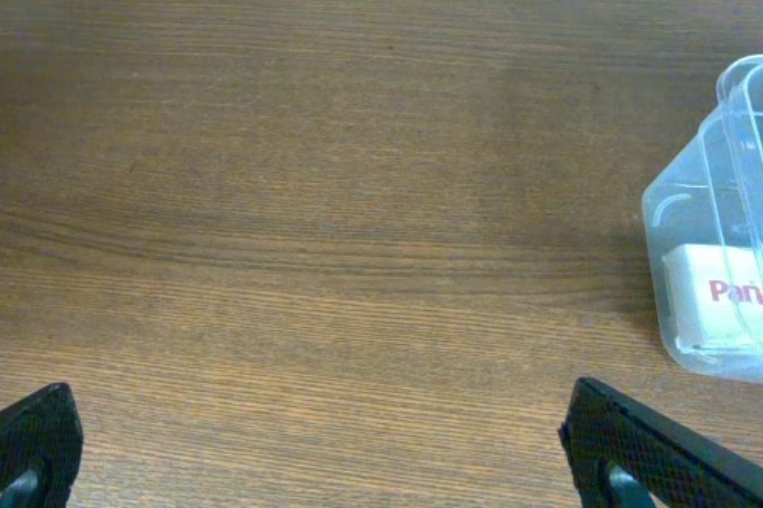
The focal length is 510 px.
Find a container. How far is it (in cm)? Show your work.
Pixel: (714, 274)
Endpoints: (731, 67), (731, 377)
Size in pixels = 377 - 67 = 310 px
Real size ≈ 15.7 cm
Depth = focal length · real size / size in pixels = 510 · 15.7 / 310 = 25.8 cm
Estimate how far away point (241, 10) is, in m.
0.404
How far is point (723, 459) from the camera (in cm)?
6.4
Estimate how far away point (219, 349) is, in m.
0.289
